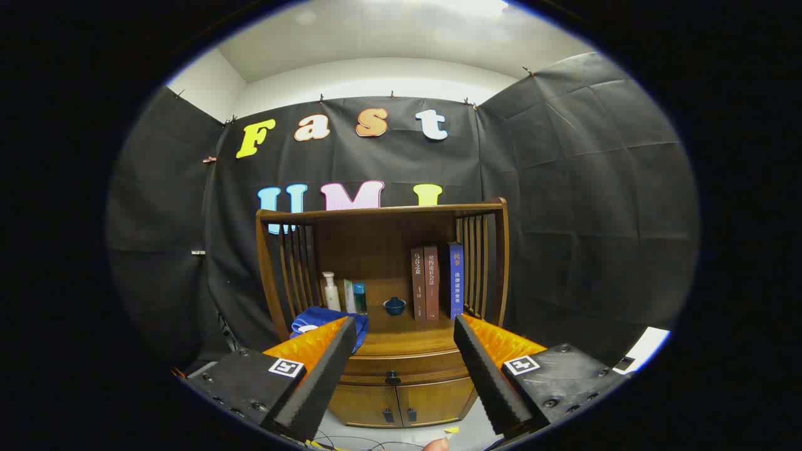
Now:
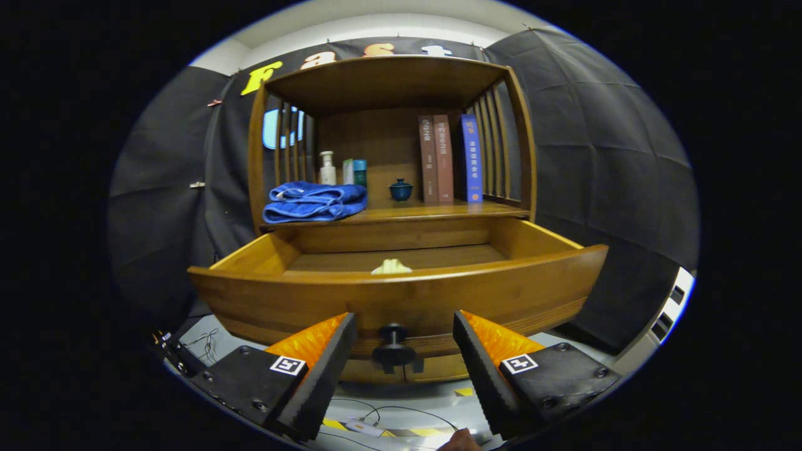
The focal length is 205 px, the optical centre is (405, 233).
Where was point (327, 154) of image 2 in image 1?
[329, 276]
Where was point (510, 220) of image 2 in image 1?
hidden
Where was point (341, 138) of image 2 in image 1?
[339, 250]
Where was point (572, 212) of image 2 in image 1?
[550, 294]
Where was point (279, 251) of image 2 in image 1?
hidden
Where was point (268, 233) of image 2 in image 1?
hidden
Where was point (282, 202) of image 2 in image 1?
hidden
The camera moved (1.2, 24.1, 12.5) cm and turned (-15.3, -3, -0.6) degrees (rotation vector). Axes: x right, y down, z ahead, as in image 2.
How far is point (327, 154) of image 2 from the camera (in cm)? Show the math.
In image 1: (329, 276)
Lens distortion: too large to triangulate
Depth by eye ≈ 50.8 cm
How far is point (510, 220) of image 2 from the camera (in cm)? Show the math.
In image 1: hidden, so can't triangulate
Depth by eye ≈ 37.1 cm
